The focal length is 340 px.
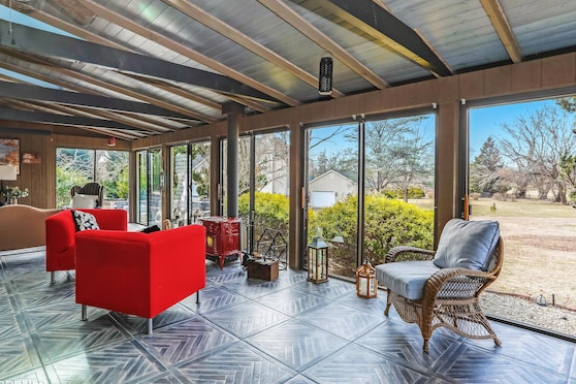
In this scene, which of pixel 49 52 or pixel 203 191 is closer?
pixel 49 52

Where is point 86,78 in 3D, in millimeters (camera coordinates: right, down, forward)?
(-3063, -1715, 4999)

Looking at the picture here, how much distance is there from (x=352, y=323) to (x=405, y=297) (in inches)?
24.4

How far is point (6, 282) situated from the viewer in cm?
435

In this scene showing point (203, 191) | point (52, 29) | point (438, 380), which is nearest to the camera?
point (438, 380)

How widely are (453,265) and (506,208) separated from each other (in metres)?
0.99

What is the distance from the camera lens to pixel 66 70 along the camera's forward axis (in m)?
4.73

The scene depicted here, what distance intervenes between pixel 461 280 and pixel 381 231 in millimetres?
1665

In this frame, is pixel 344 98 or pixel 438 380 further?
pixel 344 98

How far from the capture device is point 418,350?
9.51 feet

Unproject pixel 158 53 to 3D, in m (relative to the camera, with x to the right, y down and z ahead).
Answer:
(-1.59, -1.70, 4.07)

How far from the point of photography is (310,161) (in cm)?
529

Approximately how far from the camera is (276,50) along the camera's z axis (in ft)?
12.0

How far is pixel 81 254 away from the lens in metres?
3.08

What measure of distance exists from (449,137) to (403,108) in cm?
70

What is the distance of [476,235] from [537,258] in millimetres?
867

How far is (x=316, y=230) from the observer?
4919 mm

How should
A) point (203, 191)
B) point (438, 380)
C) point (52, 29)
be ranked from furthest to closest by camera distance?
point (203, 191), point (52, 29), point (438, 380)

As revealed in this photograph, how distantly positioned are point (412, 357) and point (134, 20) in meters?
3.93

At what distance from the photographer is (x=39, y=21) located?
11.5 ft

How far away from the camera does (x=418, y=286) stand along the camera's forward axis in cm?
294

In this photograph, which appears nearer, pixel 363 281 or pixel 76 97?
pixel 363 281

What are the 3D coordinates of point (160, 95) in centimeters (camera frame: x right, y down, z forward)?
(-227, -172, 593)
